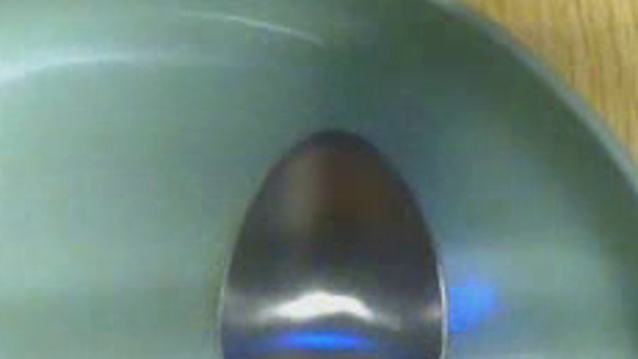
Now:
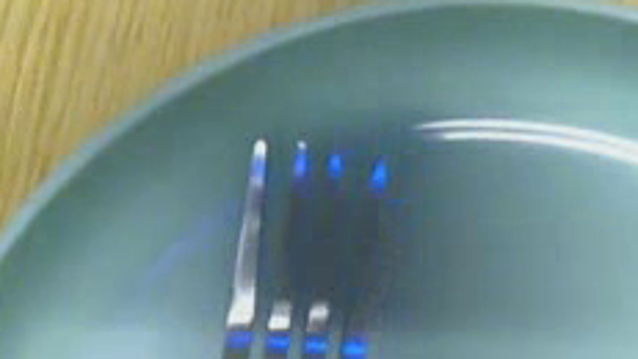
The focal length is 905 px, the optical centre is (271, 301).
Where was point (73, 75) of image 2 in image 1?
out of view
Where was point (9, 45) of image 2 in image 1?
out of view
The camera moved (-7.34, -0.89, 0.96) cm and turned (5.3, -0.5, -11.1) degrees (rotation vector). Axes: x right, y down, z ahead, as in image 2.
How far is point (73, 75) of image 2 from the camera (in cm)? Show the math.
Match in image 1: out of view, so can't triangulate
Estimated depth ≈ 17.9 cm
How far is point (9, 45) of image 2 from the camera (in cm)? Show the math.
Match in image 1: out of view, so can't triangulate
Estimated depth ≈ 18.1 cm
